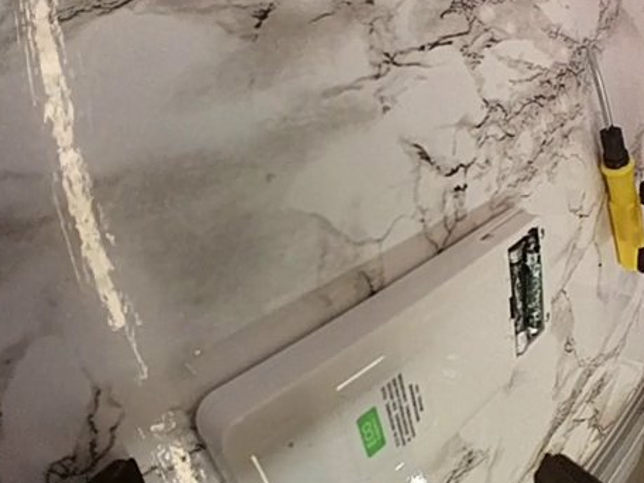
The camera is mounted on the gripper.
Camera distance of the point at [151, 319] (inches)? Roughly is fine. Maybe 4 inches.
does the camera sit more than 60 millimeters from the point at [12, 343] Yes.
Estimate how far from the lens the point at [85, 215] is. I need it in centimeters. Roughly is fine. The depth is 9 centimeters.
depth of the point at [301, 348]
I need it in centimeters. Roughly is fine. Depth: 12 centimeters.
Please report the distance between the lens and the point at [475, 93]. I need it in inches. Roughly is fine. Somewhere near 6 inches.
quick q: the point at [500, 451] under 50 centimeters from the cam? Yes.
